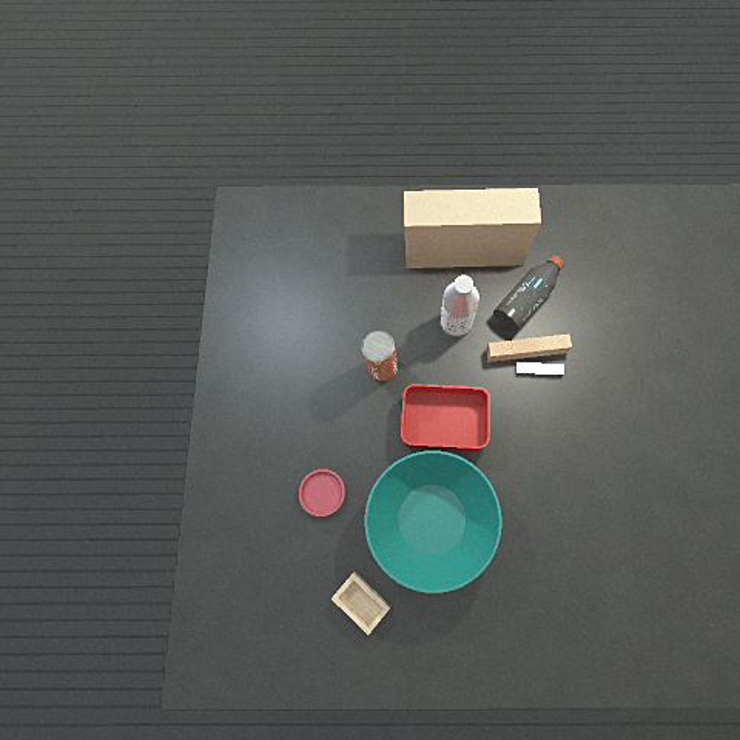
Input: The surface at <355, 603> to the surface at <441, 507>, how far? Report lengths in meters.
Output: 0.21
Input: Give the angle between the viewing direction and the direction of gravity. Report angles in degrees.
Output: 16
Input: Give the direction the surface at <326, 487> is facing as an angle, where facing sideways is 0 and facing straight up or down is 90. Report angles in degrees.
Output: 90
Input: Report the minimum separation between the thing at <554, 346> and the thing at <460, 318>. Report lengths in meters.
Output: 0.04
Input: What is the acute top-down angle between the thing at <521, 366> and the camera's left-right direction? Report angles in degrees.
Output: 4
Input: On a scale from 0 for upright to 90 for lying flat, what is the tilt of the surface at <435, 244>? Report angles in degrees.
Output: 0
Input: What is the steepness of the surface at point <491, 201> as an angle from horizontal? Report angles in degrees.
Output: 0
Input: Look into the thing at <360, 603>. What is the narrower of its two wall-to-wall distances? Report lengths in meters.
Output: 0.04
